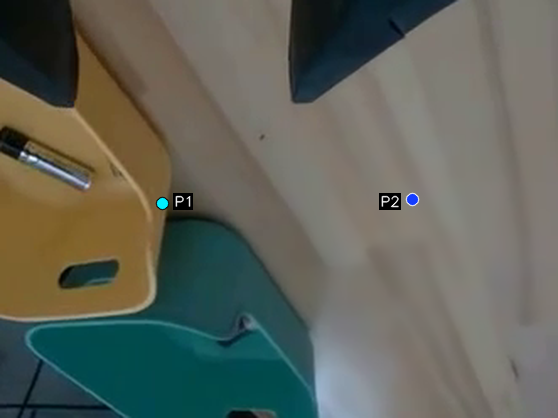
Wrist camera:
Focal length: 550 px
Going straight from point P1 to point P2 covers 3.9 in.
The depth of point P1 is 7.6 in.
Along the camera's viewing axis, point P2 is 8.9 in out.
